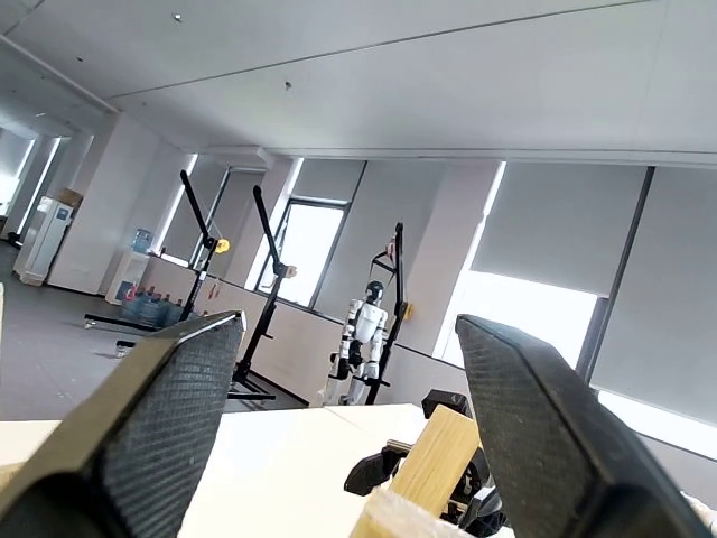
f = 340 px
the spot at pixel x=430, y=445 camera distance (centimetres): 24
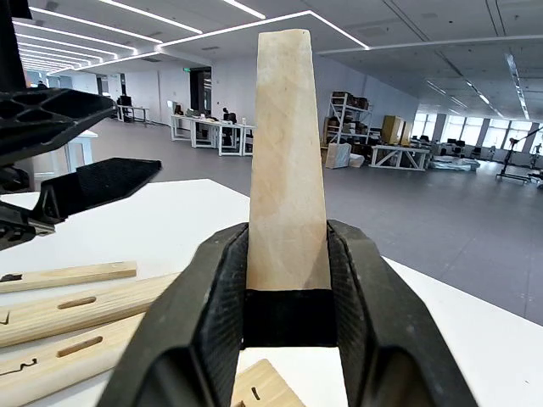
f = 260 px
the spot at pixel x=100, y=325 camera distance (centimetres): 26
